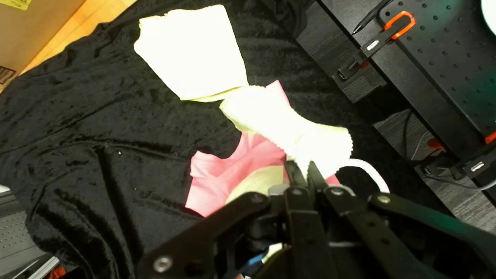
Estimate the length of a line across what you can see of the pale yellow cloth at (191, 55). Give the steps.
Physical span ≈ 16.5 cm
Edges: (150, 67), (237, 44)
Span in the image = sqrt((237 - 150)^2 + (67 - 44)^2) = 90 px
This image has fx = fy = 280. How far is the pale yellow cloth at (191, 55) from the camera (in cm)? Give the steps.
Depth = focal length * physical span / span in the image = 280 * 16.5 / 90 = 51.3 cm
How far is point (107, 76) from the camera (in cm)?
55.1
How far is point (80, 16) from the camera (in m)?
0.564
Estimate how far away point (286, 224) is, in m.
0.097
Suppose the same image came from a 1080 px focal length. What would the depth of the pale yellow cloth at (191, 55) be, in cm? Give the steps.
Depth = focal length * physical span / span in the image = 1080 * 16.5 / 90 = 198.0 cm
